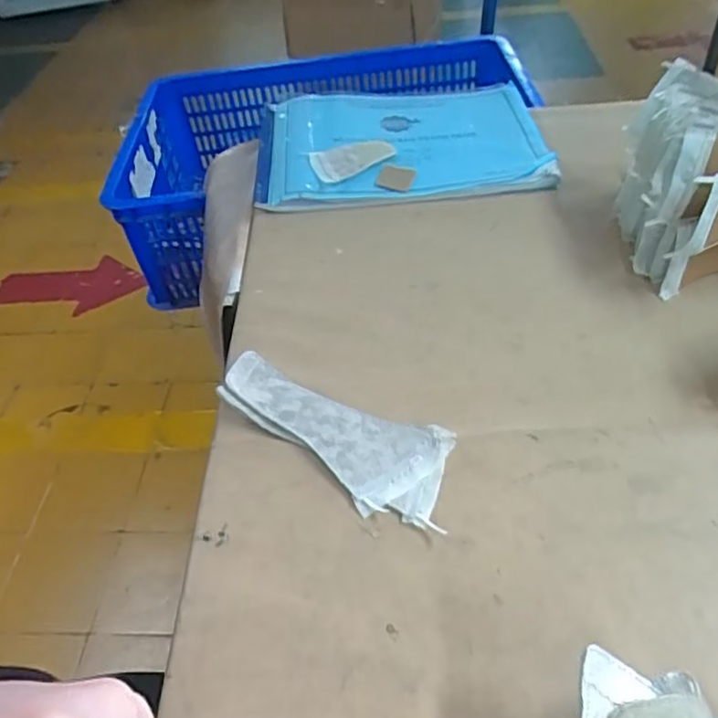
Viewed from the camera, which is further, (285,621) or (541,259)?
(541,259)

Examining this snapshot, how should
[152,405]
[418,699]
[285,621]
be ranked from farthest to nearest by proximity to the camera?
[152,405] → [285,621] → [418,699]

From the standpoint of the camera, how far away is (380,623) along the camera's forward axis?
32.6 cm

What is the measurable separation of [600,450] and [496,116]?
402 mm

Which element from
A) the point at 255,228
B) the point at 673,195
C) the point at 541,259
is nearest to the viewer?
the point at 673,195

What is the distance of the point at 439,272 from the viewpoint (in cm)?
50.8

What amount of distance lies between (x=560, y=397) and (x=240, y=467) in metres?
0.22

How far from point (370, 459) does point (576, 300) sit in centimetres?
21.3

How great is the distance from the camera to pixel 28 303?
158.9 centimetres

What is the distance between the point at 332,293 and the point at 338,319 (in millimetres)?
31

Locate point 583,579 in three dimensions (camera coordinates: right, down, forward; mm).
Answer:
(121, 119, 335)

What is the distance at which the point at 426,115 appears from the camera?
65.3 centimetres

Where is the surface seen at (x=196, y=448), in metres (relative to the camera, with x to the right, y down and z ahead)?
(-0.339, 0.186, 1.304)

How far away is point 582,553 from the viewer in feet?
1.13

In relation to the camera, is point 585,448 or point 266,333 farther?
point 266,333

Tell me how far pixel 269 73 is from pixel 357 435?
749mm

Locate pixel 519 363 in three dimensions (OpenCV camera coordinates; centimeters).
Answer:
(11.4, 0.3, 44.2)

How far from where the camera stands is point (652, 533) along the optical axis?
0.35 metres

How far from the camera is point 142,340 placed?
1.53 m

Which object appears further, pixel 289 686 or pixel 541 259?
pixel 541 259

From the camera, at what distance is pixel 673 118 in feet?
1.51

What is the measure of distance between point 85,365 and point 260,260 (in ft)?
3.57

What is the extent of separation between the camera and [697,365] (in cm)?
42.5
